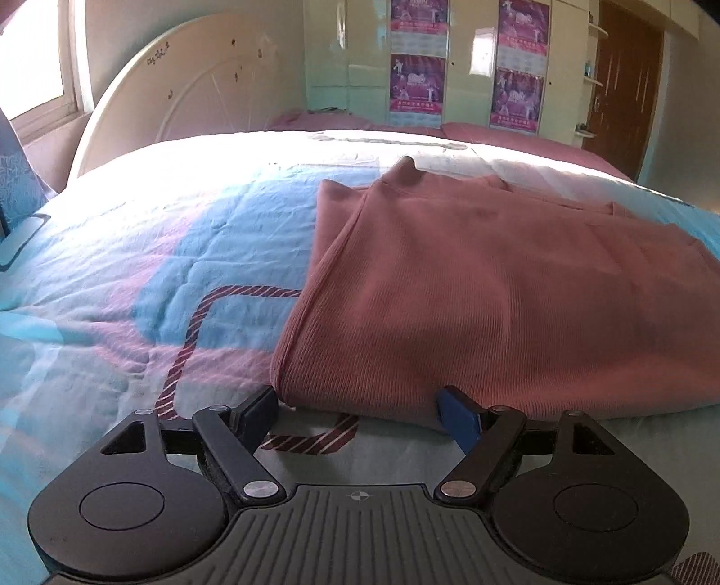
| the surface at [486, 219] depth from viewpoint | 26 centimetres |
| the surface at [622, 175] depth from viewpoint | 123 centimetres |
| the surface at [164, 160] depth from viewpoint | 39 centimetres |
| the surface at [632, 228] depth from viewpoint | 28 centimetres |
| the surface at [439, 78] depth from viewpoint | 184 centimetres |
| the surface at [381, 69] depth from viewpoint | 183 centimetres |
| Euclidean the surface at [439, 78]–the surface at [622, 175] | 134 centimetres |
